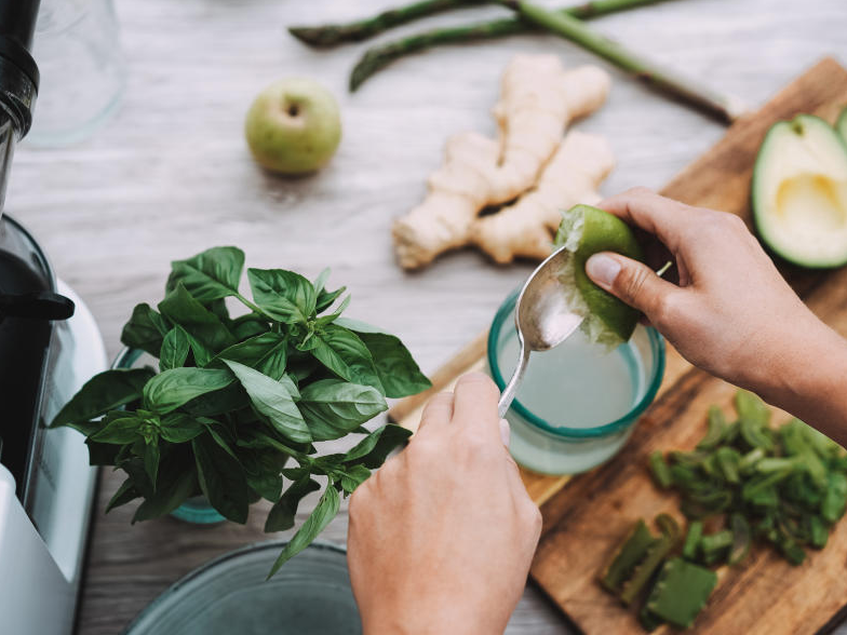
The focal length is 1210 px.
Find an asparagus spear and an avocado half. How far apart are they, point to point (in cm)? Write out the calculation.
Asparagus spear: pixel (577, 12), depth ≈ 77.1 cm
Avocado half: pixel (810, 196), depth ≈ 70.7 cm
Difference in the image plane ≈ 17.8 cm
Depth difference = 77.1 - 70.7 = 6.4 cm
Total distance = √(difference in the image plane² + depth difference²) = √(17.8² + 6.4²) = 18.9 cm
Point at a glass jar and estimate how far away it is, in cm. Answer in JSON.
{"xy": [574, 394], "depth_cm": 62.7}
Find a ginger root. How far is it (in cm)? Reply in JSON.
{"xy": [498, 161], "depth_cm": 72.7}
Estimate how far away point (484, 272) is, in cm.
71.4
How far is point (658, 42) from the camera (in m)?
0.778
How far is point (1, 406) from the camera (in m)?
0.534
